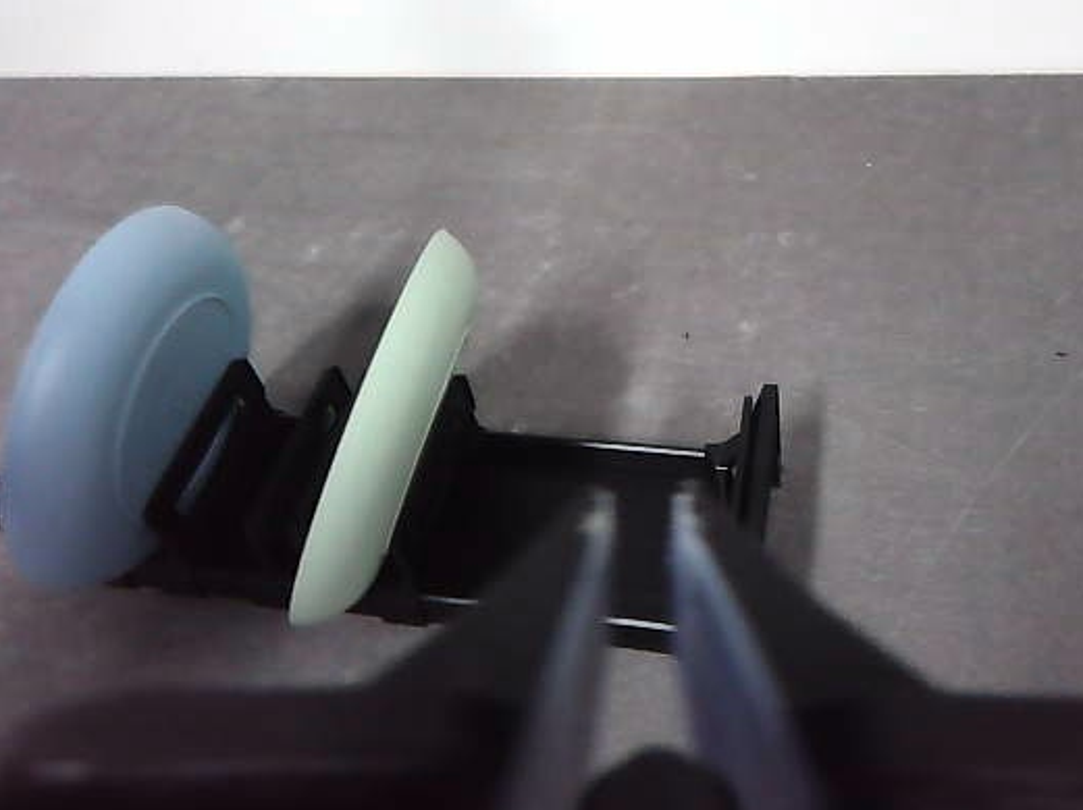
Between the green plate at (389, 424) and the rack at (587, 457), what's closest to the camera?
The green plate.
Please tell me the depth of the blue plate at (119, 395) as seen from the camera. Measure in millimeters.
415 mm.
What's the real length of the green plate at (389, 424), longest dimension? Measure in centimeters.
17.4 cm.
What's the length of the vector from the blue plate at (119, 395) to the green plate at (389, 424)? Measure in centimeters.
14.1 cm.
